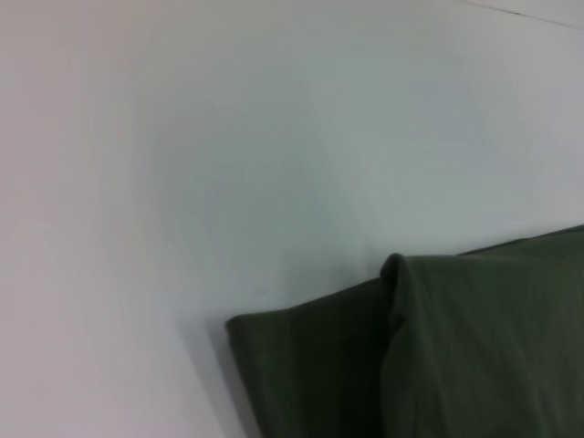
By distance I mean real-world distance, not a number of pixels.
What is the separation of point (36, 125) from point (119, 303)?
84mm

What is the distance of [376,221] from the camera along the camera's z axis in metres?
0.286

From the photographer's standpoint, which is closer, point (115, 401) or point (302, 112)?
point (115, 401)

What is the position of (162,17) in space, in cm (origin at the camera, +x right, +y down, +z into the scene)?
(-6.5, -10.9, 29.7)

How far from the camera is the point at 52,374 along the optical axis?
181 mm

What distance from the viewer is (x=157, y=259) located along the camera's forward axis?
21.9cm

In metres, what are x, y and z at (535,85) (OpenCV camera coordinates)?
(0.202, -0.112, 0.455)

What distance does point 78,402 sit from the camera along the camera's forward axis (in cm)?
18.0

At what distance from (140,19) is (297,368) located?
0.637 ft

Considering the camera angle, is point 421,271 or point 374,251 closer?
point 421,271

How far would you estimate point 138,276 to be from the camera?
21.2cm

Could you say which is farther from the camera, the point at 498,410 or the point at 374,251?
the point at 374,251

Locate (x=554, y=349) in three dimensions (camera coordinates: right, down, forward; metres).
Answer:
(0.125, 0.059, 0.262)

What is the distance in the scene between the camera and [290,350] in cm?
21.8

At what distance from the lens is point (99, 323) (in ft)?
0.643

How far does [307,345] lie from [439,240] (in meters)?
0.114

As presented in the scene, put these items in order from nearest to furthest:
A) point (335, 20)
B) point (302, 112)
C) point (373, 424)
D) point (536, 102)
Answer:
point (373, 424) → point (302, 112) → point (335, 20) → point (536, 102)

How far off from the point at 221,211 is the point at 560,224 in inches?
9.31

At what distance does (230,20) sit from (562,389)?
0.847 feet

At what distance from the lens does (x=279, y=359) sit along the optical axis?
214 millimetres

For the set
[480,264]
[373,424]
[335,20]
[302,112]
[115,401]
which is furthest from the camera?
[335,20]

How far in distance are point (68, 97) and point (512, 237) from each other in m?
0.252

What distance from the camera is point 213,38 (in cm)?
30.6
